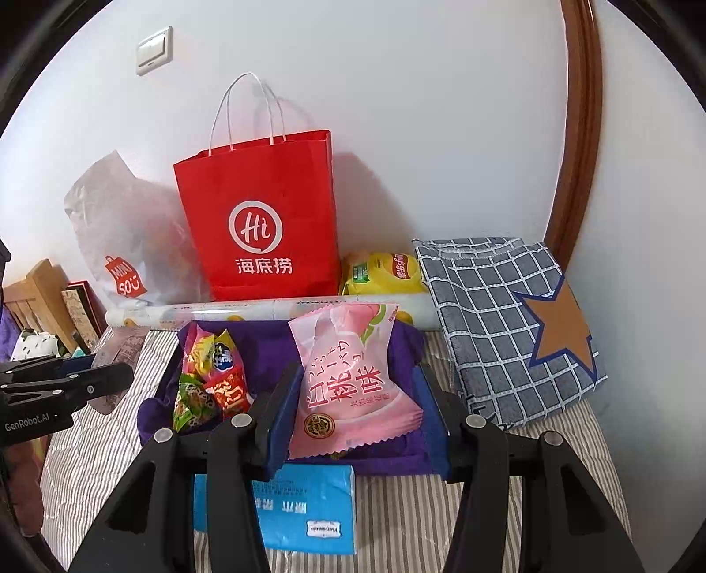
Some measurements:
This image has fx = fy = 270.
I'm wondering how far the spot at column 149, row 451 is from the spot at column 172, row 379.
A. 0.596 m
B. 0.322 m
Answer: B
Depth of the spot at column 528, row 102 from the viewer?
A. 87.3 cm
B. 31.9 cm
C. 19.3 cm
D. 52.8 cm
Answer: B
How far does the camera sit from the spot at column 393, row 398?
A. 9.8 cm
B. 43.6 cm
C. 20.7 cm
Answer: A
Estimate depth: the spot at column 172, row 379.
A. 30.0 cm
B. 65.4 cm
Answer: A
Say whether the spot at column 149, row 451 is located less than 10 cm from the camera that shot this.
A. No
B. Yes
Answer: B
